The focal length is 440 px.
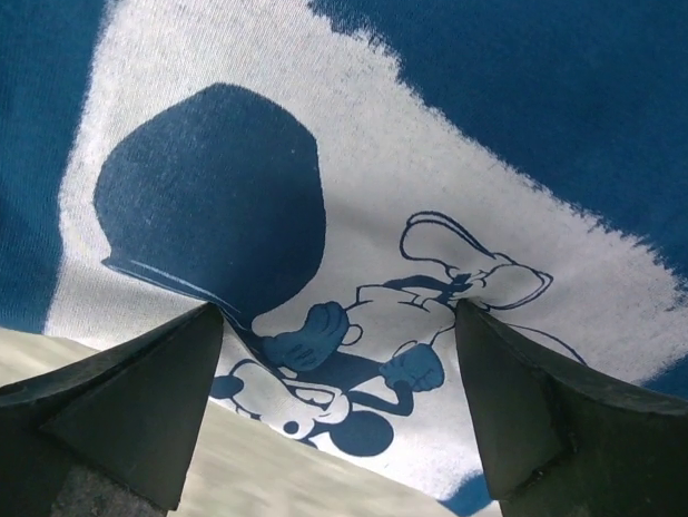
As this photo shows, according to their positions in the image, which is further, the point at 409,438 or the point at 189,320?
the point at 409,438

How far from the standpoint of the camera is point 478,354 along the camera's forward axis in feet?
0.403

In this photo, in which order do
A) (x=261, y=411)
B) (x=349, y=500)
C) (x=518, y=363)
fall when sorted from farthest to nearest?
(x=349, y=500) → (x=261, y=411) → (x=518, y=363)

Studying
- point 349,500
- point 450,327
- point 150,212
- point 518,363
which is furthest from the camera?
point 349,500

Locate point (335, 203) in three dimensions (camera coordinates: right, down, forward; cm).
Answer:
(-0.2, -1.4, 11.5)

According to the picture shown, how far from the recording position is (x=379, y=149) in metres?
0.106

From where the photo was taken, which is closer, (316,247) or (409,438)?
(316,247)

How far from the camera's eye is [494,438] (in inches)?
4.22

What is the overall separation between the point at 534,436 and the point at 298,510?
0.791 ft

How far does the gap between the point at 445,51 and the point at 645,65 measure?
4.3 cm

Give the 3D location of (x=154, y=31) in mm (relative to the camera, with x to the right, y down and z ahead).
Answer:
(-41, -49, 94)

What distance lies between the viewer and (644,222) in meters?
0.113

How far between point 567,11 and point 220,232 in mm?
97

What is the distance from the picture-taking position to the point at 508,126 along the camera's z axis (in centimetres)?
10.1

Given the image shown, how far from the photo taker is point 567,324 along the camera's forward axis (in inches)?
5.31

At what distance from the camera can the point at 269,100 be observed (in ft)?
0.335

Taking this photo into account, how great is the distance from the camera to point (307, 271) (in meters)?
0.130

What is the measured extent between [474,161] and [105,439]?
0.324 feet

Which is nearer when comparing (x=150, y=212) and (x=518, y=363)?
(x=518, y=363)

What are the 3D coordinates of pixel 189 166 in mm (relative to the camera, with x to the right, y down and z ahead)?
(-39, -23, 112)

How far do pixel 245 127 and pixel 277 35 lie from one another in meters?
0.022

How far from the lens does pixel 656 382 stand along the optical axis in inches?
5.80

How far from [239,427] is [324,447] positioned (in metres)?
0.062
